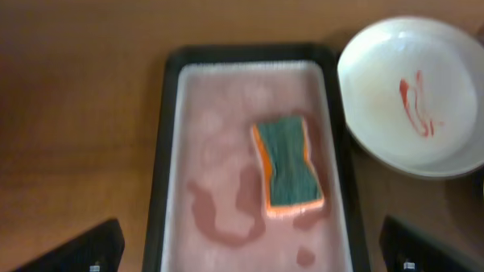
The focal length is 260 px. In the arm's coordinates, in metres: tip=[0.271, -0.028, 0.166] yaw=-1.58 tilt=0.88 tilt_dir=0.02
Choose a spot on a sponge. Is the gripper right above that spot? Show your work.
Sponge: pixel (289, 163)
Spot straight below the gripper: (256, 246)
Gap right in the picture ≈ 0.032 m
Gap up in the picture ≈ 0.077 m
Picture right, in the arm's axes = (cos(yaw), sin(yaw)) = (cos(-1.58), sin(-1.58)) = (-0.009, -1.000)
Picture up, in the arm's axes = (-sin(yaw), cos(yaw)) = (1.000, -0.009)
Move = gap right × picture right + gap up × picture up = 0.032 × (-0.009, -1.000) + 0.077 × (1.000, -0.009) = (0.077, -0.033) m
Goal = tip + move = (0.271, -0.028) + (0.077, -0.033) = (0.348, -0.061) m
Length of the move = √(0.077² + (-0.033)²) = 0.084 m
Lined up (within 0.02 m)? 0.084 ≥ 0.02, so no
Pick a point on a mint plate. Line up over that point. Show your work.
Mint plate: pixel (414, 94)
Spot straight below the gripper: (256, 246)
Gap right in the picture ≈ 0.185 m
Gap up in the picture ≈ 0.168 m
Picture right, in the arm's axes = (cos(yaw), sin(yaw)) = (cos(-1.58), sin(-1.58)) = (-0.009, -1.000)
Picture up, in the arm's axes = (-sin(yaw), cos(yaw)) = (1.000, -0.009)
Move = gap right × picture right + gap up × picture up = 0.185 × (-0.009, -1.000) + 0.168 × (1.000, -0.009) = (0.166, -0.187) m
Goal = tip + move = (0.271, -0.028) + (0.166, -0.187) = (0.437, -0.215) m
Length of the move = √(0.166² + (-0.187)²) = 0.250 m
Lined up already (within 0.02 m)? 0.250 ≥ 0.02, so no
